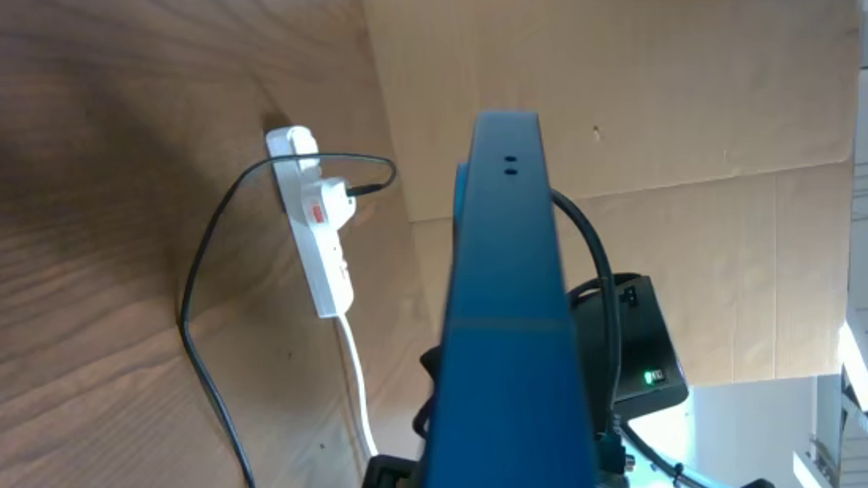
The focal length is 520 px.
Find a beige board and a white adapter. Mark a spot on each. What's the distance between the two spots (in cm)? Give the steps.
Beige board: at (686, 81), depth ≈ 84.2 cm
White adapter: at (320, 206), depth ≈ 51.5 cm
Gap in the image plane ≈ 54.9 cm
Depth gap = 84.2 - 51.5 = 32.7 cm
Straight-line distance = √(gap in the image plane² + depth gap²) = √(54.9² + 32.7²) = 63.9 cm
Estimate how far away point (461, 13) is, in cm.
85.8
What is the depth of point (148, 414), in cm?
32.8
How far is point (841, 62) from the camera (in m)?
0.802
